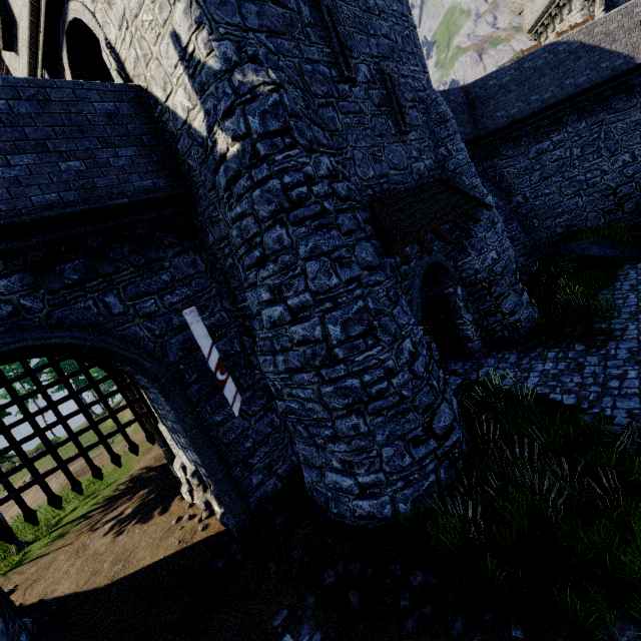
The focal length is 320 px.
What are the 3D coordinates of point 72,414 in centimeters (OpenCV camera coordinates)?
(-670, 253, 866)

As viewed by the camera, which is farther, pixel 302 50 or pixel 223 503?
pixel 223 503

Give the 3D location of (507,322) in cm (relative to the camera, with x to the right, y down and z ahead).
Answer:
(708, 6, 1216)

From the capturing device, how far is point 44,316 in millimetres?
6273

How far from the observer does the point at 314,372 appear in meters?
6.65

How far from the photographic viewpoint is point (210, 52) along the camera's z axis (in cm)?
592

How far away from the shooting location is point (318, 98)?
7531mm

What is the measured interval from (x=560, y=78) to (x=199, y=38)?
58.7ft

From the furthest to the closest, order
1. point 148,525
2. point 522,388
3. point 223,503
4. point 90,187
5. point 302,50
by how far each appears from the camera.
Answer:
1. point 148,525
2. point 522,388
3. point 223,503
4. point 302,50
5. point 90,187

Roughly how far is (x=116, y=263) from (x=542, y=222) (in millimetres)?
20373

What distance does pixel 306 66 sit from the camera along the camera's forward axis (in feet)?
24.2

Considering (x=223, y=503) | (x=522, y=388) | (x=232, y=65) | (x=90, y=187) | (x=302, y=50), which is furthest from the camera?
(x=522, y=388)

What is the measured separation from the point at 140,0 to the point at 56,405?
948 centimetres

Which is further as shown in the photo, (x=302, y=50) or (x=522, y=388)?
(x=522, y=388)

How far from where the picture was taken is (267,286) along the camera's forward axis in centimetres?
674

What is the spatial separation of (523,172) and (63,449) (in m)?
42.9

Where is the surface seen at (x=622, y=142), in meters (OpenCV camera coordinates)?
(15.10, -8.89, 16.03)

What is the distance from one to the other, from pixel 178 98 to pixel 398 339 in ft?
22.8

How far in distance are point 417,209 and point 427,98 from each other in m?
5.58

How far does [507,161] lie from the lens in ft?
56.6

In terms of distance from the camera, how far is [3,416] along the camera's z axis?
12656 millimetres

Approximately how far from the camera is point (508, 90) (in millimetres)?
15945
